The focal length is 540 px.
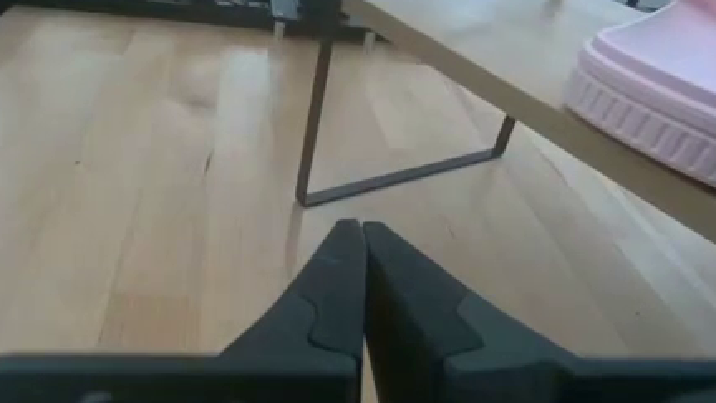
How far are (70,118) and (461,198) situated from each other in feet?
0.981

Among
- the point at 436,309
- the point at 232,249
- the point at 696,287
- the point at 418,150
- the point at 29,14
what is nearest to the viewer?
the point at 436,309

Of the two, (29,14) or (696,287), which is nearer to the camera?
(696,287)

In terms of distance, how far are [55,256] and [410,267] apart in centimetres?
26.1

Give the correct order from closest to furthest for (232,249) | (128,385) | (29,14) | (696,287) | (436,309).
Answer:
(128,385) → (436,309) → (232,249) → (696,287) → (29,14)

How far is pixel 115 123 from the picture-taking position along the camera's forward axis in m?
0.394

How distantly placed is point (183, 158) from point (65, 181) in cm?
8.0

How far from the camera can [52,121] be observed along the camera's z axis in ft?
1.245

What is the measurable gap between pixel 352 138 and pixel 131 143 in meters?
0.173

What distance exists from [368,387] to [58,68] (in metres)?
0.378

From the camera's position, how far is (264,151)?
40.4 centimetres

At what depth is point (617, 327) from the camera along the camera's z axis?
333 mm

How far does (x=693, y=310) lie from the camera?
14.16 inches

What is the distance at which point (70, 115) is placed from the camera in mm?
390

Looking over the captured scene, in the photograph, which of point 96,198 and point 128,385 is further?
point 96,198

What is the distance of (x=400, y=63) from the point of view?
0.593 metres

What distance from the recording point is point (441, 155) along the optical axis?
0.452 m

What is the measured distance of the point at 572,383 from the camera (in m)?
0.039

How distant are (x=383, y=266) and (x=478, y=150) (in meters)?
0.401

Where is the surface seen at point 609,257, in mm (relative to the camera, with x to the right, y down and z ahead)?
(170, 38, 387)

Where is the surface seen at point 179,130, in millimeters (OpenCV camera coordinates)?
(-138, -55, 404)

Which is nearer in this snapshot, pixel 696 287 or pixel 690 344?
pixel 690 344

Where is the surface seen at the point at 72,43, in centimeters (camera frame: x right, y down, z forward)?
(-27.2, -15.0, 48.3)
